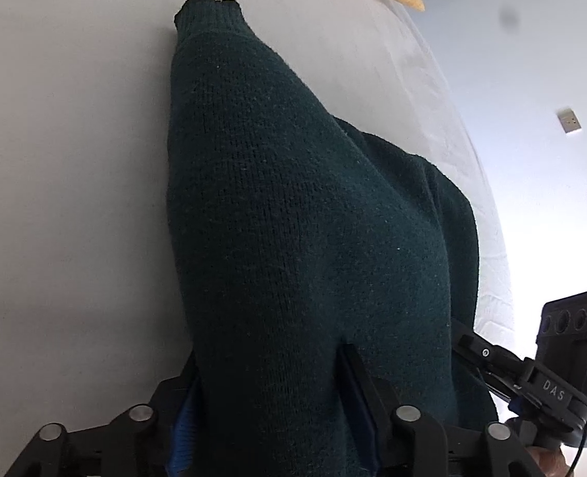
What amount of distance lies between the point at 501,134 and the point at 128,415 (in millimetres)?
1082

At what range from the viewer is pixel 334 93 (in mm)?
240

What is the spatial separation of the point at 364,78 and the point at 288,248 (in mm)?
268

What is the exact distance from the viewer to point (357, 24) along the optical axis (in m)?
0.35

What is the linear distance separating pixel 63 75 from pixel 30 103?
0.02 meters

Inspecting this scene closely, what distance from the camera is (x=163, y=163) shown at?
12.6cm

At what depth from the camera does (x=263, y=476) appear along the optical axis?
76mm

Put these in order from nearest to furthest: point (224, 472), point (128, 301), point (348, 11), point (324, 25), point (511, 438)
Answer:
point (511, 438) → point (224, 472) → point (128, 301) → point (324, 25) → point (348, 11)

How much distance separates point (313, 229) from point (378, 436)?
0.212ft

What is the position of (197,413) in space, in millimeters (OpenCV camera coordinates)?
(-27, 50, 79)

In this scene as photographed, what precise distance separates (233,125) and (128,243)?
5.6cm

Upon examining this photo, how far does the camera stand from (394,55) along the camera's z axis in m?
0.41

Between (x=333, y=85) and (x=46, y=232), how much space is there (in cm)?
23.1

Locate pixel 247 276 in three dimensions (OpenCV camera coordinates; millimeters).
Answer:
(-13, 10, 87)

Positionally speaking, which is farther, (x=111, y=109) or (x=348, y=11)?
(x=348, y=11)

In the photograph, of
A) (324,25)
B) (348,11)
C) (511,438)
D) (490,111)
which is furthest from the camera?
(490,111)

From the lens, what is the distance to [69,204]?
9.4 centimetres

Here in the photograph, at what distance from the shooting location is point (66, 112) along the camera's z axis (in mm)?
99

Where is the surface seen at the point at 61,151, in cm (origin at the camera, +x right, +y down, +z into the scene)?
(-8.6, -3.6, 9.5)

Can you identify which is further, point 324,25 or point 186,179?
point 324,25

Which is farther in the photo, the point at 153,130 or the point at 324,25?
the point at 324,25

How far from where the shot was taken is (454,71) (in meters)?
0.80

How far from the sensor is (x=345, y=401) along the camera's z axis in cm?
9.0
